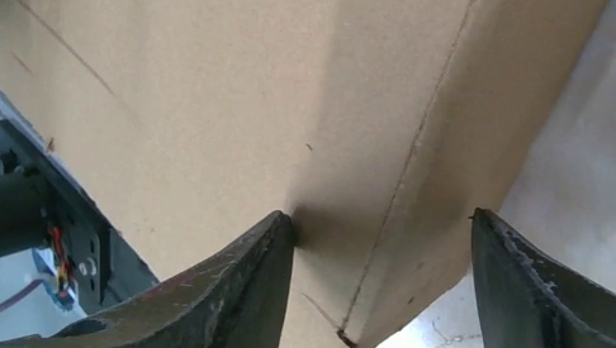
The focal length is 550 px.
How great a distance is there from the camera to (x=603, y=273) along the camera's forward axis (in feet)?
0.496

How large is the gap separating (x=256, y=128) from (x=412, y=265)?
0.183 ft

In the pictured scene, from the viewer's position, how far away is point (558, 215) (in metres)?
0.157

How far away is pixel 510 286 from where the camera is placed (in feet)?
0.320

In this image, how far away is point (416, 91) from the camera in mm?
111

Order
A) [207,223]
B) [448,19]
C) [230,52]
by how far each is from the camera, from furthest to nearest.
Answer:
[207,223]
[230,52]
[448,19]

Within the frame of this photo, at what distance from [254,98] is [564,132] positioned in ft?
0.291

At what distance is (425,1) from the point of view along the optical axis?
10.4 centimetres

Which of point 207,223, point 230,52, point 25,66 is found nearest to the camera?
point 230,52

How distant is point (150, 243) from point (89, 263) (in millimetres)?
241

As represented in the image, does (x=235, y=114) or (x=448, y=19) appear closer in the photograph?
(x=448, y=19)

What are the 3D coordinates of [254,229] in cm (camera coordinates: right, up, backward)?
(-1.2, -1.3, -13.0)

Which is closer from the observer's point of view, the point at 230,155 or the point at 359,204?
the point at 359,204

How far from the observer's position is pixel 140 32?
7.41 inches

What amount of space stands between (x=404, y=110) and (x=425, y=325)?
0.124m

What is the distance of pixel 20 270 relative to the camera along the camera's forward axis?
59.6 cm

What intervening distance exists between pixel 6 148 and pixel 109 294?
185mm

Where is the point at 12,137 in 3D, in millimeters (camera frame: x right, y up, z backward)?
(-248, 32, -508)

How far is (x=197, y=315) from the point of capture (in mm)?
83

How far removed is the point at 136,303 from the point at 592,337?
0.068 meters

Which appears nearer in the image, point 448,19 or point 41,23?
point 448,19

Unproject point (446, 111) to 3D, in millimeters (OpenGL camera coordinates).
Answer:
(28, 13, -108)

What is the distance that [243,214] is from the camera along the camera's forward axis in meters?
0.167
